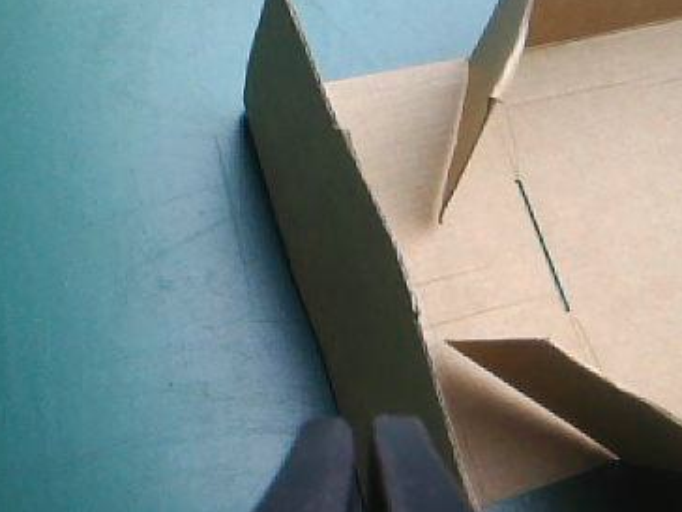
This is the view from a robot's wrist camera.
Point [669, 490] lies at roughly 14 inches from the camera.
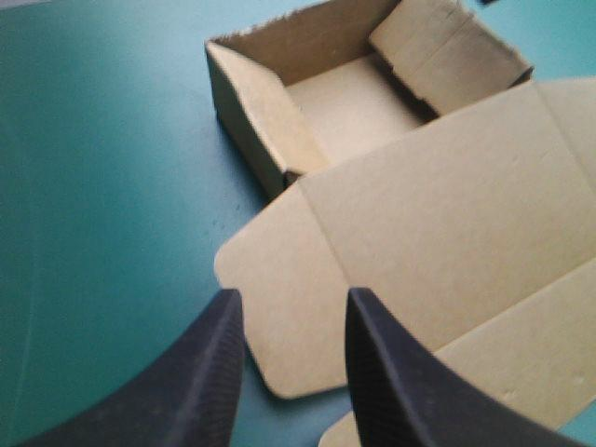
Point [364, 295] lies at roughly 4 inches from the camera.
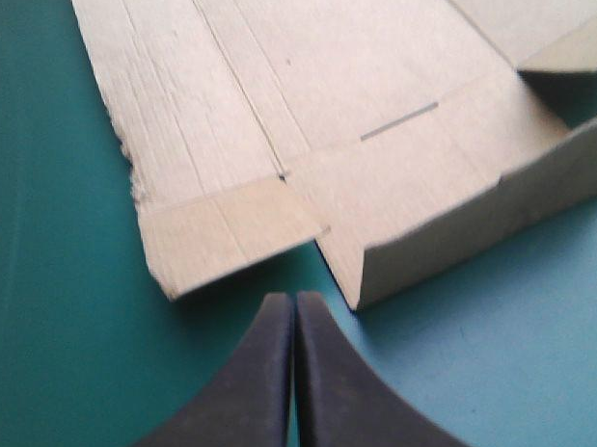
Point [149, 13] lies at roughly 16 inches from the camera.
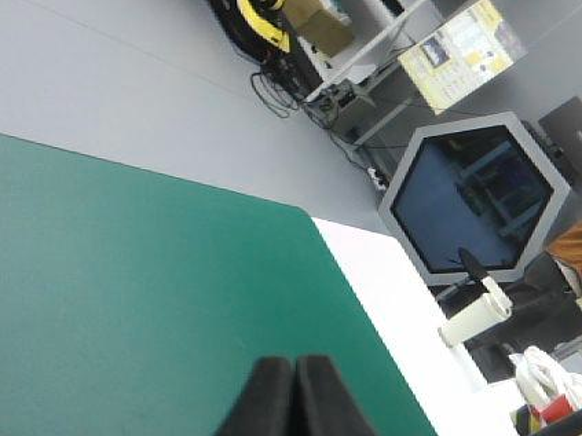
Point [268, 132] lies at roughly 133 inches from the camera.
